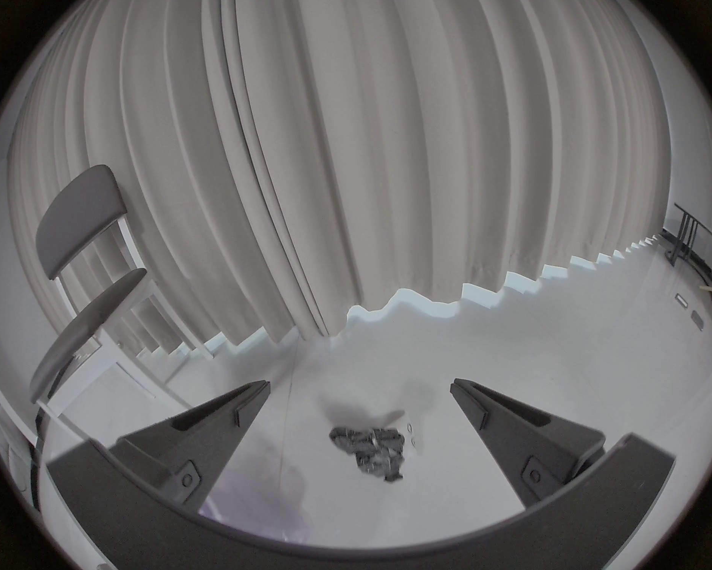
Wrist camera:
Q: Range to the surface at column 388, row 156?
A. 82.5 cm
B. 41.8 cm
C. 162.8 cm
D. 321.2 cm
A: B. 41.8 cm
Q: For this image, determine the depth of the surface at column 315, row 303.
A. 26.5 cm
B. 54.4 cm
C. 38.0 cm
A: B. 54.4 cm
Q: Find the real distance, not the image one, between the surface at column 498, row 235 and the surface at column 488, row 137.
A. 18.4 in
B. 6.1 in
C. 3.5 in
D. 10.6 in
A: D. 10.6 in
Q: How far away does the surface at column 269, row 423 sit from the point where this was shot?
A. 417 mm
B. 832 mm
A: A. 417 mm
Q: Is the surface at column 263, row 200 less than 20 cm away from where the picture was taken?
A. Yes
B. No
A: B. No
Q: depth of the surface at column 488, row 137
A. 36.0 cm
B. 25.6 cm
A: A. 36.0 cm
